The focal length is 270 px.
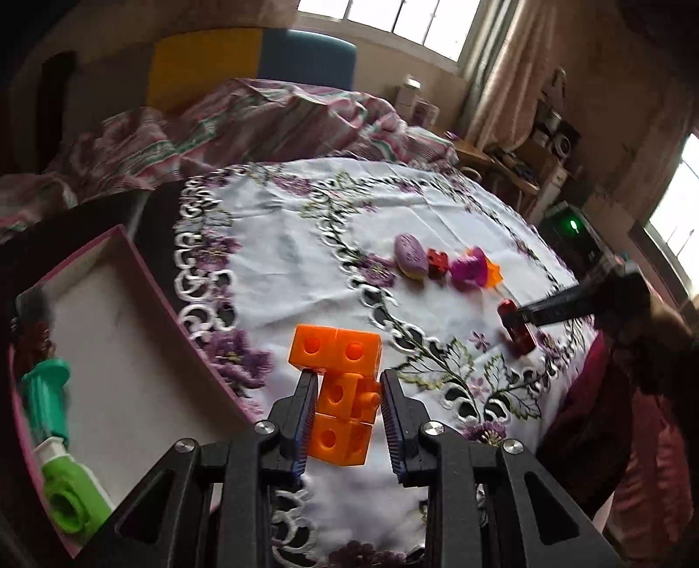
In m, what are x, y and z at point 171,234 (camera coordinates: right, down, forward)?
(-0.214, -0.087, 0.269)

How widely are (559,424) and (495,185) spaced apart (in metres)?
1.757

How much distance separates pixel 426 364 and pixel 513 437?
4.87 inches

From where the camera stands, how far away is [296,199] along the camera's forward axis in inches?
14.75

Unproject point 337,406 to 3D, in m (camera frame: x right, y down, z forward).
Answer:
(-0.004, 0.041, 0.104)

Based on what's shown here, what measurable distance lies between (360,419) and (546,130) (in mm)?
2642

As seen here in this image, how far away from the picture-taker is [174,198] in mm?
317

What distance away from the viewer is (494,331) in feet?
0.974

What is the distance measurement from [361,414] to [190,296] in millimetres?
203

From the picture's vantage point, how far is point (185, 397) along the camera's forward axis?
0.165 meters

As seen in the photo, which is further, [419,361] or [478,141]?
[478,141]

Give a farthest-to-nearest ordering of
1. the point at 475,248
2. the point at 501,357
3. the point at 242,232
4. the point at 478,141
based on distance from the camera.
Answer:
1. the point at 478,141
2. the point at 475,248
3. the point at 242,232
4. the point at 501,357

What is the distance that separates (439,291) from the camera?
1.055 ft

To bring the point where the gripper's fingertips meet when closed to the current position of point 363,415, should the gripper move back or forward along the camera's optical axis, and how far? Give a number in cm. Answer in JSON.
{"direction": "back", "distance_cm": 2.7}

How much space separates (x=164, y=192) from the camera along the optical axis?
32.7 cm

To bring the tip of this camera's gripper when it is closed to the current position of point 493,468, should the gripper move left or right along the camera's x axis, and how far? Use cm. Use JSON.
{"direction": "right", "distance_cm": 4.4}

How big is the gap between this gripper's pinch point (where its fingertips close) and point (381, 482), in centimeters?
10.1

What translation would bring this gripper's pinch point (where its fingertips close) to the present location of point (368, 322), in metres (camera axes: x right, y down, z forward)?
(0.021, -0.018, 0.131)

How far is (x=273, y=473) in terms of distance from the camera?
0.063m

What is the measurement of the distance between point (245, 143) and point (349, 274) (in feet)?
1.566

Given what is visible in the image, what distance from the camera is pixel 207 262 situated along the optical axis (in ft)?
0.841

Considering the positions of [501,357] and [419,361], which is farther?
[501,357]

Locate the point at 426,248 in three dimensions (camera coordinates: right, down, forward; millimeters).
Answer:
(117, -84, 378)

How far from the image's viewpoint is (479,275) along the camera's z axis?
0.326 meters

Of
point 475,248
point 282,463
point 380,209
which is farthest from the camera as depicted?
point 380,209

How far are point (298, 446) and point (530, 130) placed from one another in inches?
81.92
